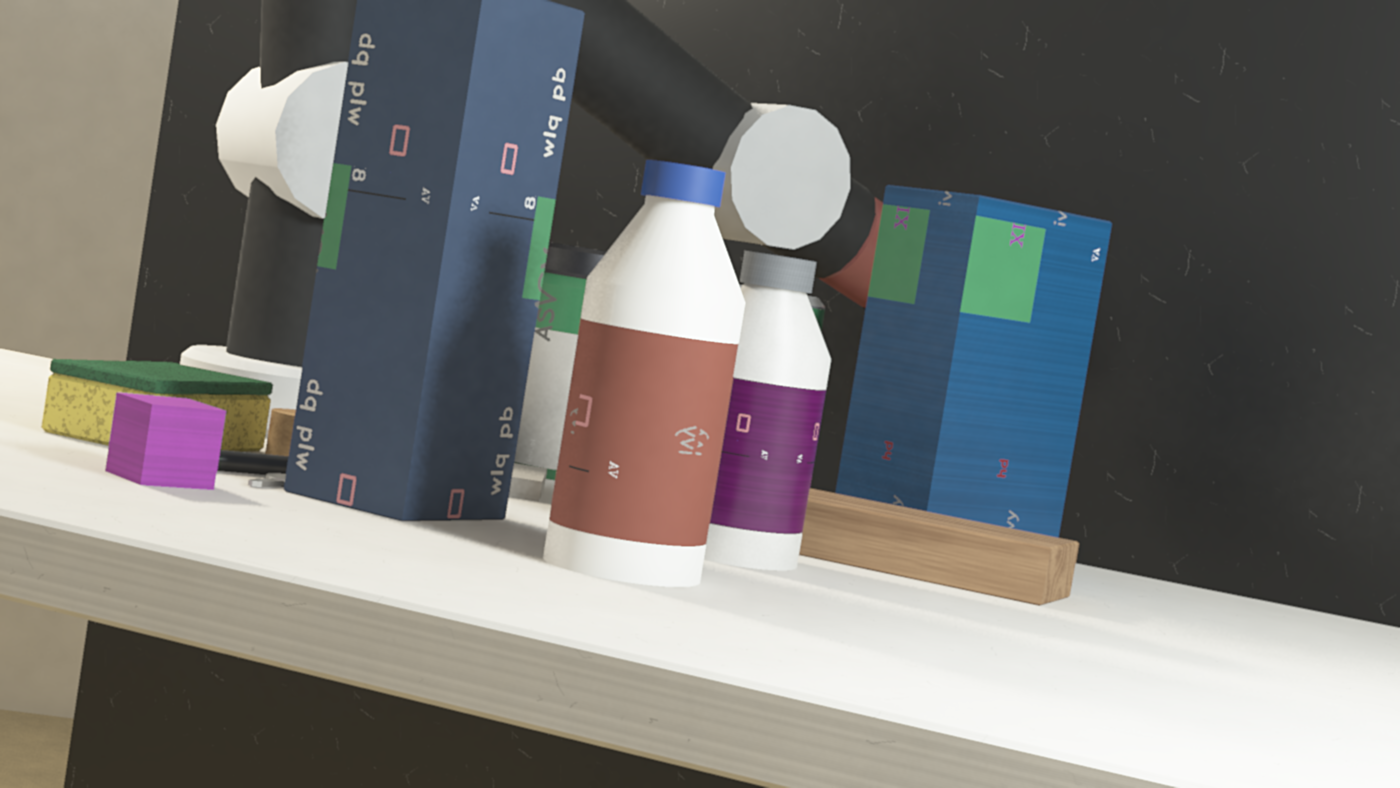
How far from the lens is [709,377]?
864 millimetres

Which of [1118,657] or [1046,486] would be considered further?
[1046,486]

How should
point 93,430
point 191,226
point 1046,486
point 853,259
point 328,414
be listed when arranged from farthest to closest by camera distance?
point 191,226, point 853,259, point 1046,486, point 93,430, point 328,414

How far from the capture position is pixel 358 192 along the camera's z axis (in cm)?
94.3

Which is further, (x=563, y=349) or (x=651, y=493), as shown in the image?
(x=563, y=349)

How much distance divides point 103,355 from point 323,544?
267.7cm

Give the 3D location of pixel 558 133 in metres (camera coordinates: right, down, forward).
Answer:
(-0.058, -0.107, 0.969)

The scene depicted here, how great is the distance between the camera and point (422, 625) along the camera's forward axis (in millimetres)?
737

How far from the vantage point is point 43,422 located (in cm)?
102.9

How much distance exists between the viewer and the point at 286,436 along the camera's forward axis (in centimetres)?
104.9

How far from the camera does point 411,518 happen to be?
0.93m

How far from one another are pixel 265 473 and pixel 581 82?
341 mm

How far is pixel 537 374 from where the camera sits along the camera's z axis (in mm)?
1165

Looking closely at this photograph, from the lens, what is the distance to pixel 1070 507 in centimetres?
151.9

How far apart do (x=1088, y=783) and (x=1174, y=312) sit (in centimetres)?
87.1

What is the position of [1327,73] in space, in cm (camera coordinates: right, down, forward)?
(38.9, -19.9, 146.1)

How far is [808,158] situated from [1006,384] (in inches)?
10.38

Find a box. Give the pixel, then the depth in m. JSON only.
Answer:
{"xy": [433, 256], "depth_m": 0.922}
